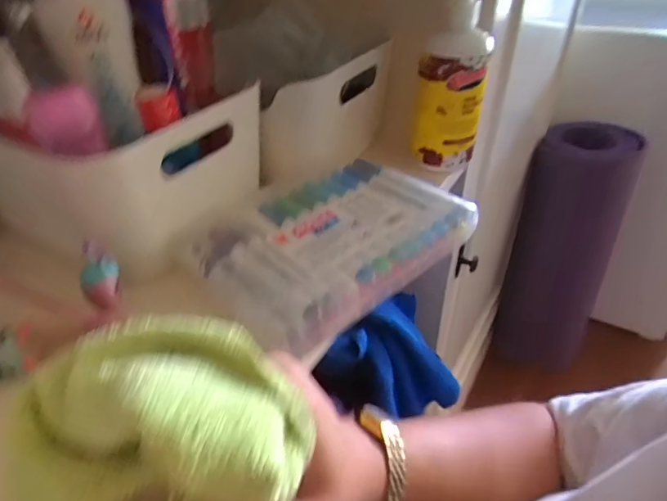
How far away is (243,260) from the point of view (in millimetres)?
301

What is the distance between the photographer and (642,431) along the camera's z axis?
27.2 centimetres

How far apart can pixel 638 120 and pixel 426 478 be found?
3.471 feet

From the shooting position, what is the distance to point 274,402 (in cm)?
16.2

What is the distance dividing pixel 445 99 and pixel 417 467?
280 mm

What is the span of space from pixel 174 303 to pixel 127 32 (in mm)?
195

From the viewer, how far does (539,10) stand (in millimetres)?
739

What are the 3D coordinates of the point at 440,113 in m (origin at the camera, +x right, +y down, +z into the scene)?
(0.091, -0.117, 0.388)

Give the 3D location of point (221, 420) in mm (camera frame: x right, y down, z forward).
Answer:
(-34, 51, 138)

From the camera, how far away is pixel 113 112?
0.335 m

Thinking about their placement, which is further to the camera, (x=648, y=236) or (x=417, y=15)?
(x=648, y=236)

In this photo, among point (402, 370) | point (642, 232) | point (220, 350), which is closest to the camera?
point (220, 350)

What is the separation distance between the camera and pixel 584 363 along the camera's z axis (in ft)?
4.023

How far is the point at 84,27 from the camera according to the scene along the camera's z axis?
0.299m

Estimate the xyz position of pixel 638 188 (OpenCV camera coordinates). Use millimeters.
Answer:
(755, -153, 1126)

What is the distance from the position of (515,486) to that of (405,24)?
1.923ft

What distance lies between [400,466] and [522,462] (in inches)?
4.39

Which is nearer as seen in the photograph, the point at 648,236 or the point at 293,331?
the point at 293,331

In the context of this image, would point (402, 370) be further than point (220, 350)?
Yes

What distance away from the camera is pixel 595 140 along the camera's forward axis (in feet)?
2.766

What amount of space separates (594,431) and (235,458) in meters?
0.270

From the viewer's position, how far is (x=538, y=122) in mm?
970

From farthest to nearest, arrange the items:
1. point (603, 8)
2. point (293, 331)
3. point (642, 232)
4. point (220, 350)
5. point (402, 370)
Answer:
point (642, 232) > point (603, 8) > point (402, 370) > point (293, 331) > point (220, 350)
